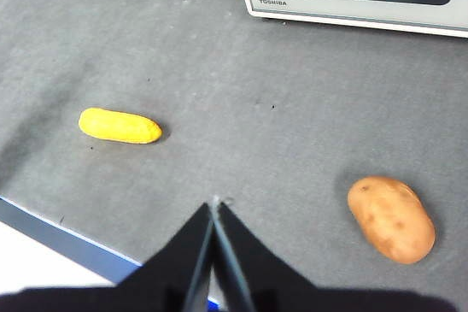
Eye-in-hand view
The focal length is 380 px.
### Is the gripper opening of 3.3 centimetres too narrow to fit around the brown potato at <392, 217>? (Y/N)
Y

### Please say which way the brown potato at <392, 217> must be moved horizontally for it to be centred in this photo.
left

